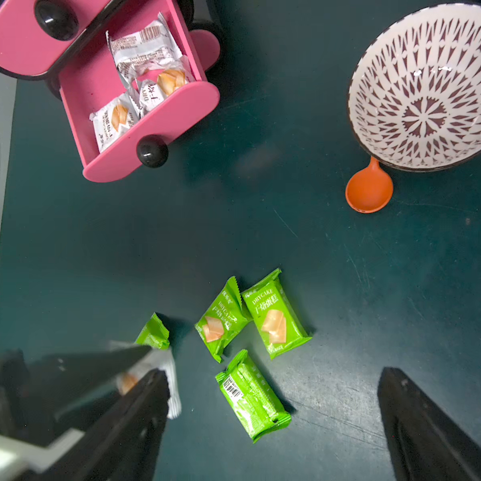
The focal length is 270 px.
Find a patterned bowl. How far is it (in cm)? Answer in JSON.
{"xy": [437, 83], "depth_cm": 22.7}
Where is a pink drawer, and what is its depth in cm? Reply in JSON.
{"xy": [162, 121], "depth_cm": 26.4}
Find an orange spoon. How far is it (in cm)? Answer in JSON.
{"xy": [368, 192], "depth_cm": 26.0}
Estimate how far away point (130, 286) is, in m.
0.39
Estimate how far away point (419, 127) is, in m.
0.24
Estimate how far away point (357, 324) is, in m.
0.26
